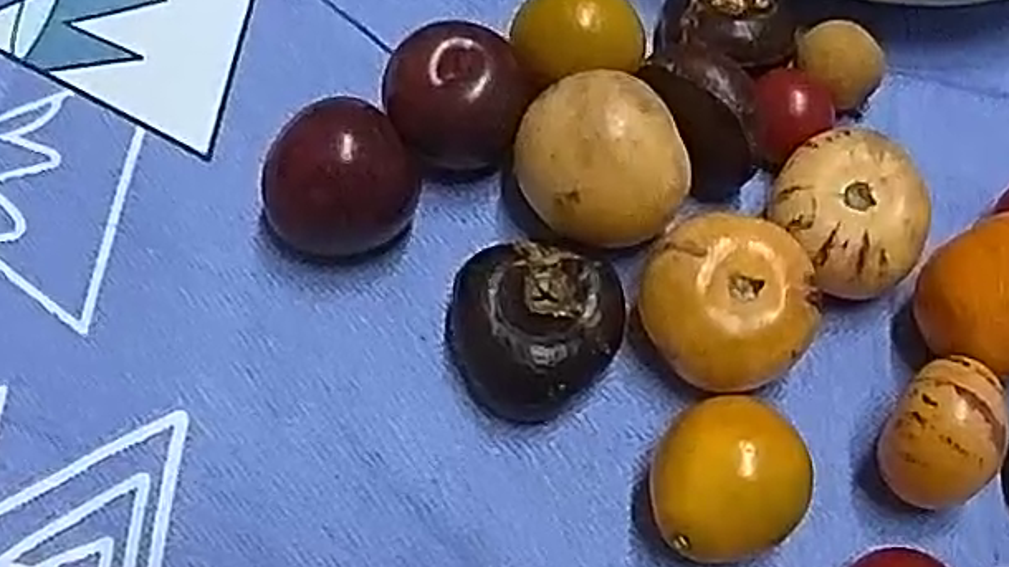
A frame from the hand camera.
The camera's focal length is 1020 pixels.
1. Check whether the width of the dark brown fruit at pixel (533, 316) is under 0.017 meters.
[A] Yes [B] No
[B]
